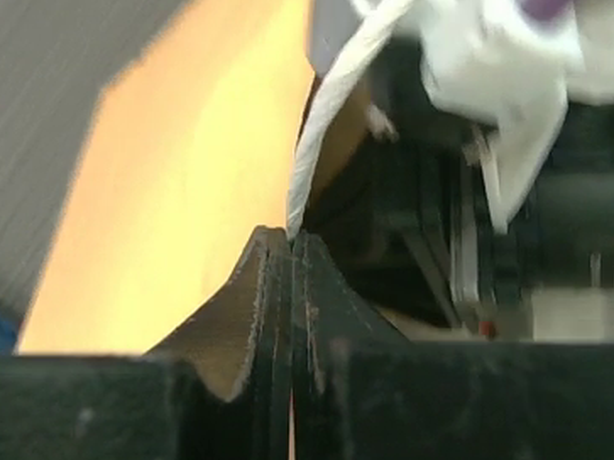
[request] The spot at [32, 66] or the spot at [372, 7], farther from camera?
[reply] spot at [32, 66]
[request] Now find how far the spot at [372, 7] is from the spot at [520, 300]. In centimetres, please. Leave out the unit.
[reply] 8.6
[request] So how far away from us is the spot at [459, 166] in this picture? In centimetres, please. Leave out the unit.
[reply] 16.8
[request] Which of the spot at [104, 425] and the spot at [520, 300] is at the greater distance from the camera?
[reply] spot at [520, 300]
